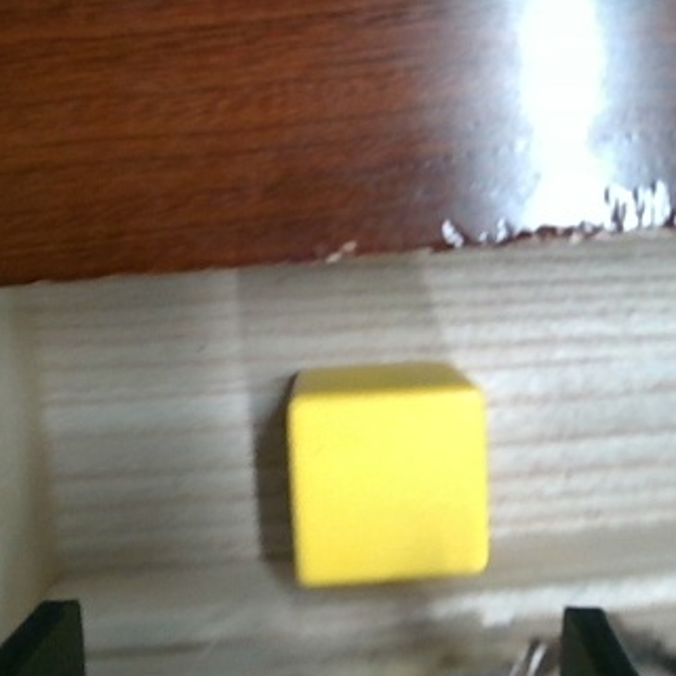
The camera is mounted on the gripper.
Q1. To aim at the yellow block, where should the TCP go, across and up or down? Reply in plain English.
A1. I'd say 12mm to the right and 27mm up.

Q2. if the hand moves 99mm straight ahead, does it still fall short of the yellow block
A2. no

